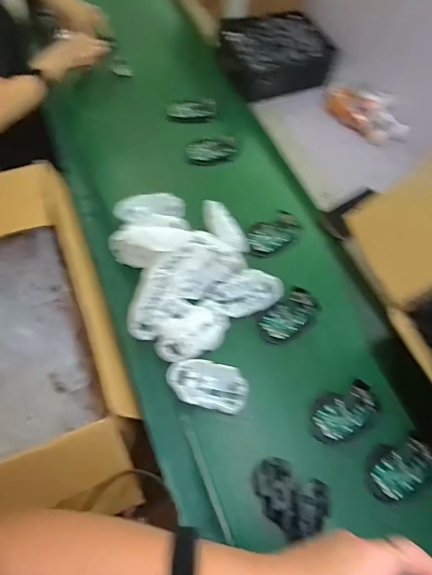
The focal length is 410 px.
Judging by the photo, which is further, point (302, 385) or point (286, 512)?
point (302, 385)

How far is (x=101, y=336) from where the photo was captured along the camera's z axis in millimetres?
625

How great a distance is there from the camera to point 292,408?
0.679 meters

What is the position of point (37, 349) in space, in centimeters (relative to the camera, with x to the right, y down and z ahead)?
(-33.9, 11.8, 78.1)

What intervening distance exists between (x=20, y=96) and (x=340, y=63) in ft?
2.344

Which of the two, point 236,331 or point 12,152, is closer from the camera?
point 236,331

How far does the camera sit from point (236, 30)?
0.990m

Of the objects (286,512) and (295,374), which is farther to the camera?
(295,374)

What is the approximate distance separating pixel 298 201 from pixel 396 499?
540 millimetres

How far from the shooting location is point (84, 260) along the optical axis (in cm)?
67.8

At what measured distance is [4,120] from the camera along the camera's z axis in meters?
0.822

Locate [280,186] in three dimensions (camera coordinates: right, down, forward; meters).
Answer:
(0.133, -0.208, 0.844)

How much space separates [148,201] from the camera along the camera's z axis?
773mm

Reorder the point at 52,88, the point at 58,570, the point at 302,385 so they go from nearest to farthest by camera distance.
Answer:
the point at 58,570, the point at 302,385, the point at 52,88

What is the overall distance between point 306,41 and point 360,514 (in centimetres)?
95.8

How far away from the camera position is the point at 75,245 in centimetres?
67.4

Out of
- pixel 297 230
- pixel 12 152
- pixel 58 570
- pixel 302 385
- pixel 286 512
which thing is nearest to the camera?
pixel 58 570

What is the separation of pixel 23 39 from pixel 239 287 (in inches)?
27.68

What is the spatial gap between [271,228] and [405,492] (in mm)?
472

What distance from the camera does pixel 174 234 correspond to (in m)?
0.691

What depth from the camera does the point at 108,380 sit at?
0.584 m

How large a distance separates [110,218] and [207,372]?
0.371 metres

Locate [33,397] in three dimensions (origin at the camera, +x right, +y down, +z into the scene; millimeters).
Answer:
(-336, 201, 755)
